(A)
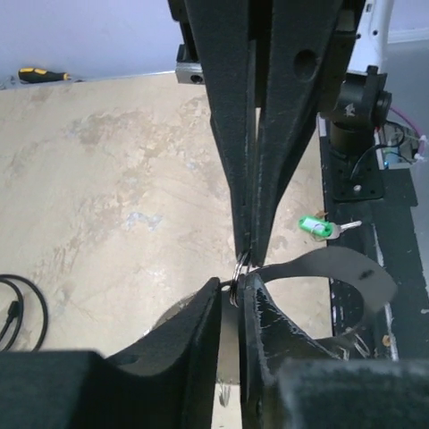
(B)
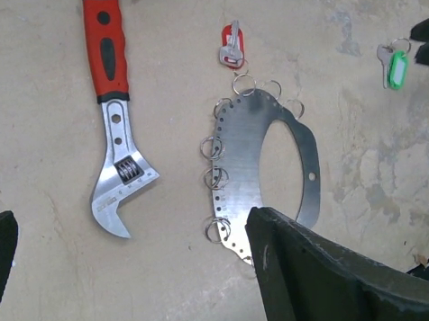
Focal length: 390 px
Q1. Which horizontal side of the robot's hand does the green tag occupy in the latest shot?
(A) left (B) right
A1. B

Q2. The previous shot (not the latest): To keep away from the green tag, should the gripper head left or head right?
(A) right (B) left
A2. B

